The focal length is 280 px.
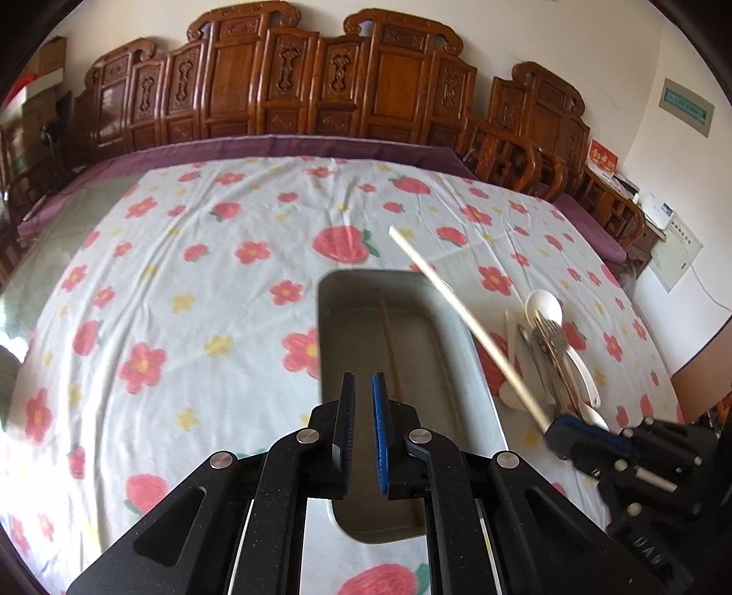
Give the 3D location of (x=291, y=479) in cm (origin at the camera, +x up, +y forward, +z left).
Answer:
(-4.3, 6.1, 1.9)

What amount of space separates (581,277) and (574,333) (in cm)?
18.7

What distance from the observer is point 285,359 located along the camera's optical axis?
0.780ft

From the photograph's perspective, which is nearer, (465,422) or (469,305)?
(465,422)

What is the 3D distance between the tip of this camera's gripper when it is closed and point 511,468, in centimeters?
8.1

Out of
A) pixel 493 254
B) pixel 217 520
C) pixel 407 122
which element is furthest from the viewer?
pixel 407 122

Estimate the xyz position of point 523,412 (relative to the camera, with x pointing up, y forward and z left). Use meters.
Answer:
(-0.100, 0.236, -0.157)

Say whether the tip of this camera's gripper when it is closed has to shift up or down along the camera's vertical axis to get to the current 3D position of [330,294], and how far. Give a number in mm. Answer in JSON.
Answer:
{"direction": "up", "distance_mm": 50}

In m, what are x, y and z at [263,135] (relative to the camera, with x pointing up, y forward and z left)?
(0.728, 0.941, 0.422)

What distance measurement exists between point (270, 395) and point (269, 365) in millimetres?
28

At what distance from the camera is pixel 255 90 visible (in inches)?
32.73

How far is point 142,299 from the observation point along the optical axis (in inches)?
9.71

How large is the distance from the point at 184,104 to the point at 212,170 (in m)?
0.859

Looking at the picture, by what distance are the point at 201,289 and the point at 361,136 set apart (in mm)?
1057

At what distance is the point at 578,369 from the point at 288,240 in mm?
391

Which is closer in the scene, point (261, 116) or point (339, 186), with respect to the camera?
point (339, 186)

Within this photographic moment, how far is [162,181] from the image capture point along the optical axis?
0.419 meters

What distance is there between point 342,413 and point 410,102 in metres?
1.273

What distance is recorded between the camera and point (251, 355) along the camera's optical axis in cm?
23.4

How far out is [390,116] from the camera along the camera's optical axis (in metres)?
0.981

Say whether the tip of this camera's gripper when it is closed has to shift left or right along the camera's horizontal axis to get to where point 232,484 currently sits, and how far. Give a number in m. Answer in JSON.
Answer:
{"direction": "left", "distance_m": 0.036}

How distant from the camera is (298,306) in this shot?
0.277 m

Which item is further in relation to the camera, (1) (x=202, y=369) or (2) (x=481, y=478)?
(1) (x=202, y=369)

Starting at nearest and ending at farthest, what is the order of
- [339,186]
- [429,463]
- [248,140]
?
[429,463], [339,186], [248,140]

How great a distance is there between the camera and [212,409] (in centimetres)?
19.5

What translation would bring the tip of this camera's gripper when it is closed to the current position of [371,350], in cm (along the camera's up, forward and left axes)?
(-0.1, 12.6, -0.6)

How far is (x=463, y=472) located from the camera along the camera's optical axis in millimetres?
62
